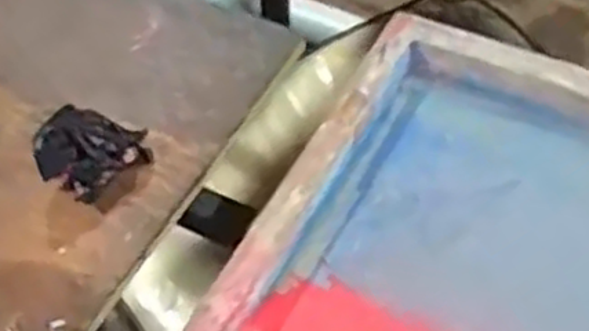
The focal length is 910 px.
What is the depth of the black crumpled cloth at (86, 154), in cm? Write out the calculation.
Edges: (32, 153), (152, 153)
Actual size: about 10.3 cm
Size in the image = 152 - 32 = 120 px
Distance = focal length * actual size / size in the image = 910 * 10.3 / 120 = 78.1 cm
